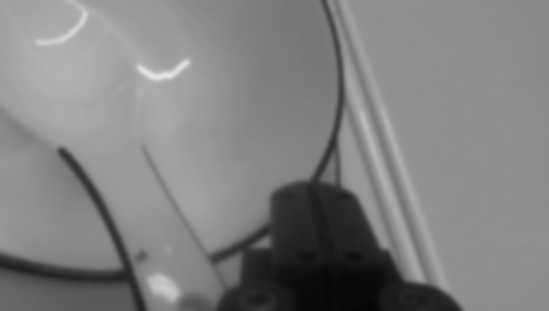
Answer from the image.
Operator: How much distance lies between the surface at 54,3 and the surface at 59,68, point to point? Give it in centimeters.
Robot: 2.3 centimetres
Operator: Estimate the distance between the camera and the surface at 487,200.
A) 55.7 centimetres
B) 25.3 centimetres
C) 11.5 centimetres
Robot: B) 25.3 centimetres
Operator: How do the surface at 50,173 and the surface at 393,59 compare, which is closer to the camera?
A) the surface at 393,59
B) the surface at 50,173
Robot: B) the surface at 50,173
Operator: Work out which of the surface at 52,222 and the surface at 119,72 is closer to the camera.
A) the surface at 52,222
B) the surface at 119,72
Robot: A) the surface at 52,222
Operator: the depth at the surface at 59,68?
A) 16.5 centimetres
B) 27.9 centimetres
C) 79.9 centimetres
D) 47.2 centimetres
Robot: A) 16.5 centimetres
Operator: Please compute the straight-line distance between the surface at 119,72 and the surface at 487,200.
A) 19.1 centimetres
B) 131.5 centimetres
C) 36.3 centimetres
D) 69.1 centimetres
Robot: A) 19.1 centimetres
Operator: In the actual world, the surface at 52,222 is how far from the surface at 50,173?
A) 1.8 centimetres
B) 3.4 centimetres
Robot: A) 1.8 centimetres
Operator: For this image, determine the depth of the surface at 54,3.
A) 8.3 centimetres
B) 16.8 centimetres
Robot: B) 16.8 centimetres
